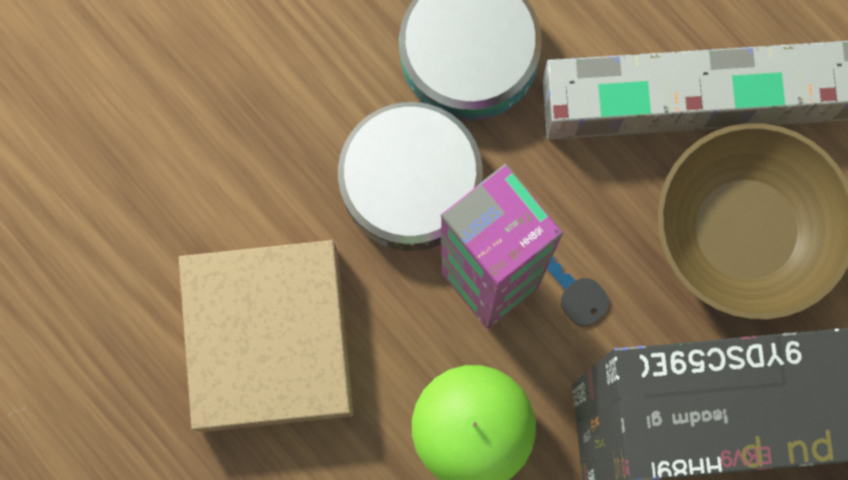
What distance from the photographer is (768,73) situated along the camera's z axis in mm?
835

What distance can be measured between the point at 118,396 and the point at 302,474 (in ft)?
0.39

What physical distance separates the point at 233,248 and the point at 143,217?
5.8 cm

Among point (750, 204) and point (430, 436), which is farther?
point (750, 204)

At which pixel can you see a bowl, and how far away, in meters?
(756, 221), 0.862 meters

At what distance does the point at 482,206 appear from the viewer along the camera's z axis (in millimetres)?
676

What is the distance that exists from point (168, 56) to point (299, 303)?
7.26 inches

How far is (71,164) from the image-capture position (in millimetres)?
879

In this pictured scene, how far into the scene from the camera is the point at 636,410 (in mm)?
632

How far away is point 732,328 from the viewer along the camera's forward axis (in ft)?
2.81

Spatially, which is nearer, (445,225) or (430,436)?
(445,225)

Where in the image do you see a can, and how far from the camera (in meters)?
(407, 173), 0.839 meters

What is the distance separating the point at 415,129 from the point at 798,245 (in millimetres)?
239

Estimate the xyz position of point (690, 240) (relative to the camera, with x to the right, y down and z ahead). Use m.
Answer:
(0.159, 0.000, 0.857)

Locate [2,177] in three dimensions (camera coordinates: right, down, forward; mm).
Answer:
(-258, -38, 879)

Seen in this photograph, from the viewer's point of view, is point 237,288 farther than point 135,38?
No

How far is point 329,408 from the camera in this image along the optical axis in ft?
2.68

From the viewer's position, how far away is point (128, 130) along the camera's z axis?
34.74 inches

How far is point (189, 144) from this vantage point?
0.88 metres
